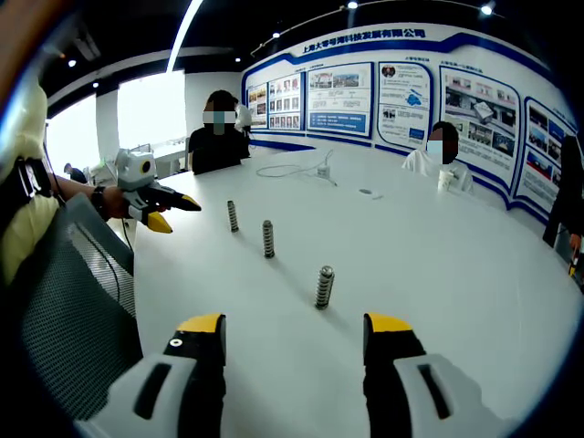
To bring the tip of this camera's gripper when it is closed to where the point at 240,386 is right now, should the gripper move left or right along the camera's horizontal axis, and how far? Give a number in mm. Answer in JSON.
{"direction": "left", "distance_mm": 53}

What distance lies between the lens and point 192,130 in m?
3.605

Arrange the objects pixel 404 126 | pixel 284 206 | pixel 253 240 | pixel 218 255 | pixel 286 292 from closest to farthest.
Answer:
1. pixel 286 292
2. pixel 218 255
3. pixel 253 240
4. pixel 284 206
5. pixel 404 126

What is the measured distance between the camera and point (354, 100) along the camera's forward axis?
2.004 meters

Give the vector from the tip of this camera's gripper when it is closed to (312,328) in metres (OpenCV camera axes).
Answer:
(0.014, 0.047, 0.056)

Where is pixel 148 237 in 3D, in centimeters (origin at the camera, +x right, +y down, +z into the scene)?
(-30.8, 2.6, 31.7)

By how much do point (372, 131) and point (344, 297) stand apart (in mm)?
2357

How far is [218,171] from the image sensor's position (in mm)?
760

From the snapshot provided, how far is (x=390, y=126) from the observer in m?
1.815

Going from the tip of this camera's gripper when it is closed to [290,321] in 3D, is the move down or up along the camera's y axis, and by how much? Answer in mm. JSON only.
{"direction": "down", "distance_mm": 42}

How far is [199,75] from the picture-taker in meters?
3.041

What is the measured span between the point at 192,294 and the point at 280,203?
0.300 m

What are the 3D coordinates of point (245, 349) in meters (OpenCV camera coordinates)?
(-0.049, 0.122, 0.158)

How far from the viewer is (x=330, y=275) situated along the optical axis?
0.585ft

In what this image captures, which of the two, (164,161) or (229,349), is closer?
(229,349)

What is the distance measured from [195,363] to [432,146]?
1.411 meters

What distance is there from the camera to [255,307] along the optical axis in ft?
0.669

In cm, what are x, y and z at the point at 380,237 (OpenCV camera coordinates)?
(15.8, 2.3, 33.0)

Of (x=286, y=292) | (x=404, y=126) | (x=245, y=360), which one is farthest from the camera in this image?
(x=404, y=126)

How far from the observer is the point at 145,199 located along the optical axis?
27.8 centimetres

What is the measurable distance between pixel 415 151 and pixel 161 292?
57.91 inches

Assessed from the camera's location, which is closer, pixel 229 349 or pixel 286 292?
pixel 229 349

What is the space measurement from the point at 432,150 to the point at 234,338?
1.385m

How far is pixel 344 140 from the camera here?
2.396 m

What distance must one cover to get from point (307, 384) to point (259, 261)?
0.183 meters

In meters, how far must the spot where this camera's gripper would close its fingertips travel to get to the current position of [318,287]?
0.068
